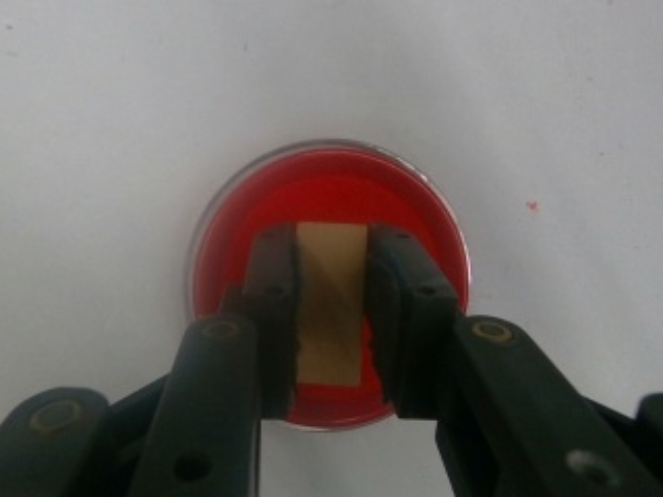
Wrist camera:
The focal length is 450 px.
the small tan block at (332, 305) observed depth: 3.8 inches.
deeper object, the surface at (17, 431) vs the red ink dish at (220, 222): The red ink dish at (220, 222).
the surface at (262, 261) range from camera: 3.4 inches.
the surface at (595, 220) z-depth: 6.2 inches.
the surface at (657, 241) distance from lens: 6.4 inches.
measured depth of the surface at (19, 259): 4.6 inches.
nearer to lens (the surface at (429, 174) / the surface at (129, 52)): The surface at (129, 52).
